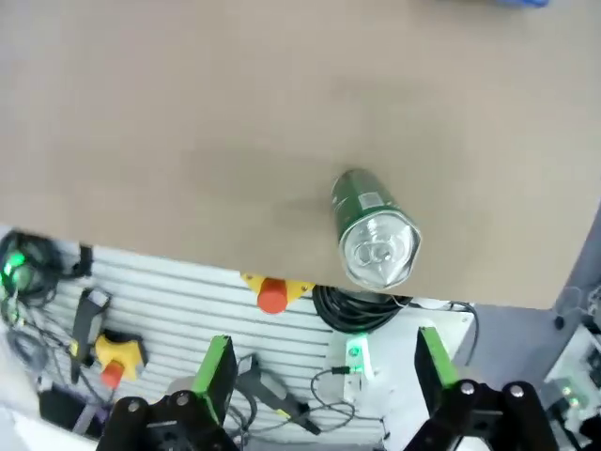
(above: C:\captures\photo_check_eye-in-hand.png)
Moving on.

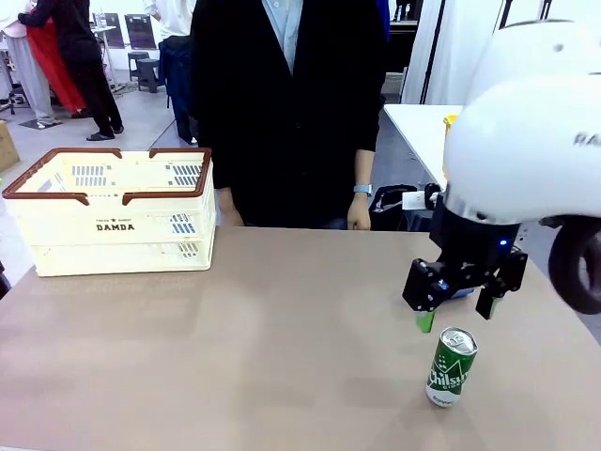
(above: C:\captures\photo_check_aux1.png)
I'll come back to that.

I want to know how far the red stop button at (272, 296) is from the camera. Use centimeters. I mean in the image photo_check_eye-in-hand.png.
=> The red stop button at (272, 296) is at a depth of 36.8 centimetres.
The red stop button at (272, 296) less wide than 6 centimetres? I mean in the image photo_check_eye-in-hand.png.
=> yes
